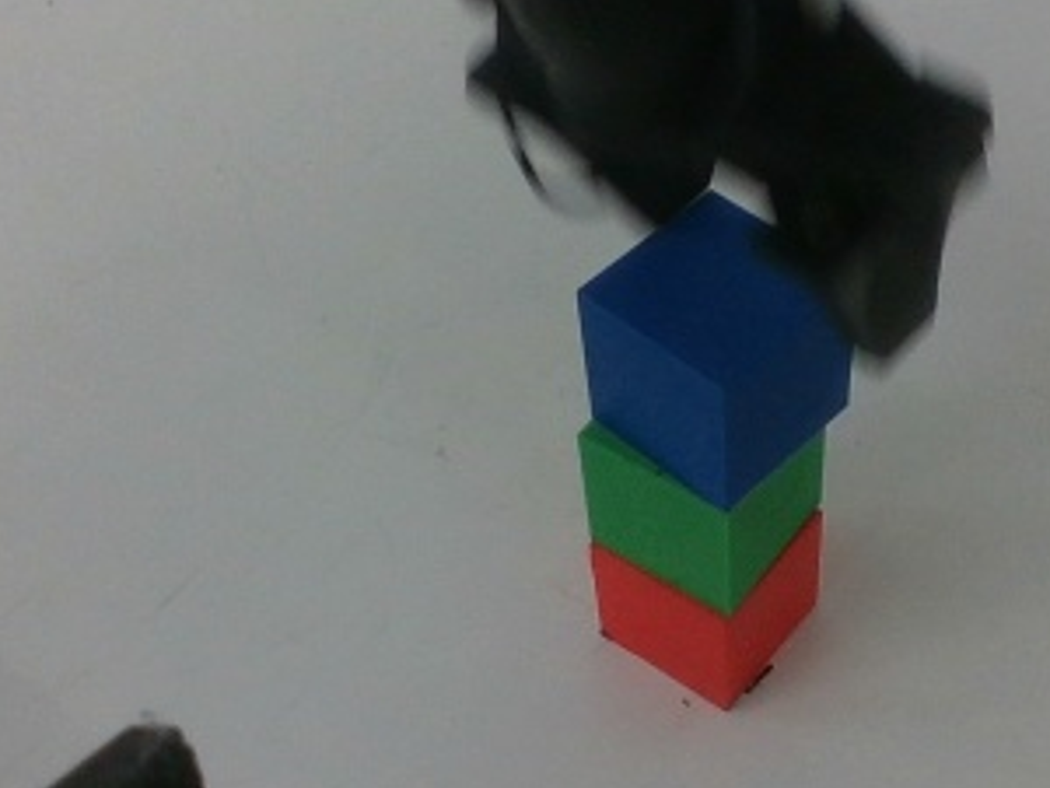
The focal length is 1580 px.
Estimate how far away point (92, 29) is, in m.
0.714
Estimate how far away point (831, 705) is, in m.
0.485
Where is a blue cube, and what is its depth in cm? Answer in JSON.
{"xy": [715, 341], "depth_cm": 37.6}
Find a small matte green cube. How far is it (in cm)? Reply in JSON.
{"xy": [708, 548], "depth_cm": 43.0}
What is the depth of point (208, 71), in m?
0.689
